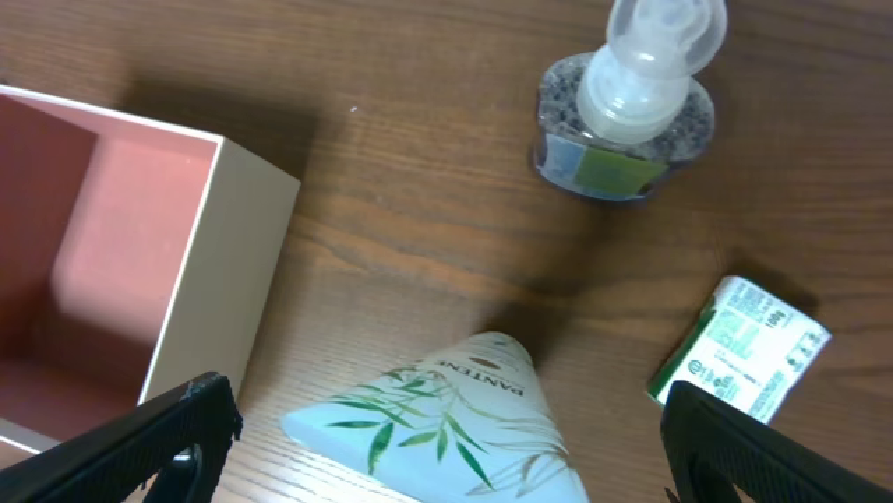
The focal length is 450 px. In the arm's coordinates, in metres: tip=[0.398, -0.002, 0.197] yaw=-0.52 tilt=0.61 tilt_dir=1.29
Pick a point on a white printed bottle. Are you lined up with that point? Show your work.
White printed bottle: at (444, 428)
Where the gripper would land, going straight down: (469, 382)
Gap right in the image ≈ -0.004 m
Gap up in the image ≈ -0.008 m
Image right, in the arm's axes = (cos(yaw), sin(yaw)) = (cos(-0.52), sin(-0.52)) = (0.868, -0.497)
Image up, in the arm's axes = (-sin(yaw), cos(yaw)) = (0.497, 0.868)
Move = gap right × image right + gap up × image up = -0.004 × (0.868, -0.497) + (-0.008) × (0.497, 0.868) = (-0.007, -0.005) m
Target = tip + move = (0.398, -0.002) + (-0.007, -0.005) = (0.391, -0.007) m
Distance to move = √((-0.007)² + (-0.005)²) = 0.009 m
Lined up (within 0.02 m)? 0.009 < 0.02, so yes
